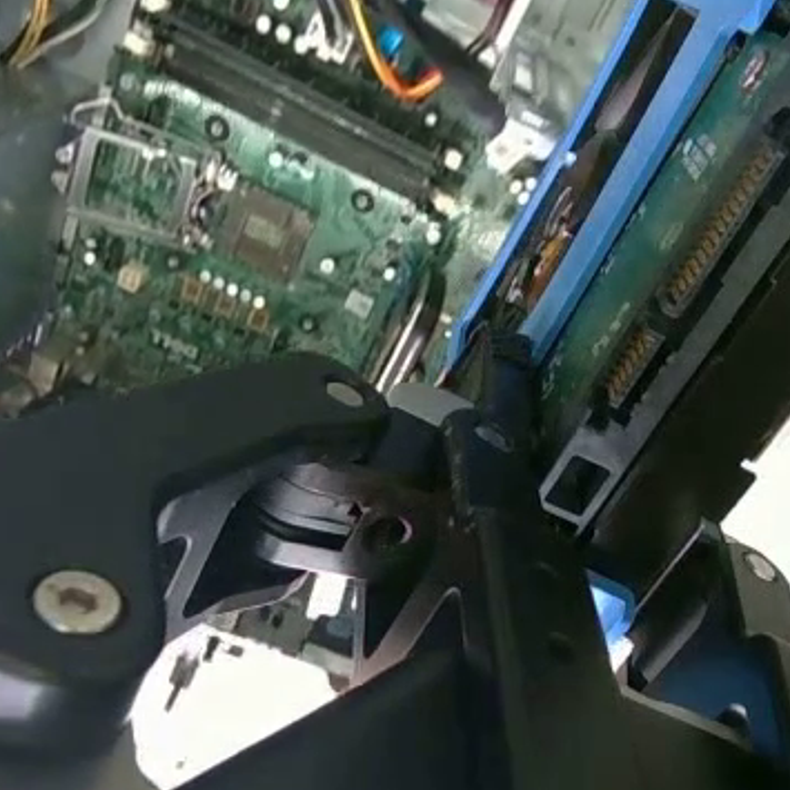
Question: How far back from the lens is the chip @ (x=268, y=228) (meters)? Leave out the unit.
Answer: 0.442

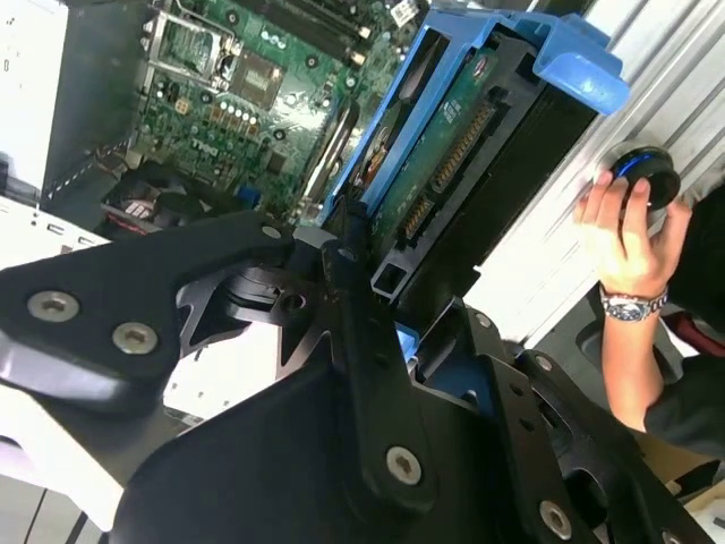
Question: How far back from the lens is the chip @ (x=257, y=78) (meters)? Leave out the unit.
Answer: 0.406

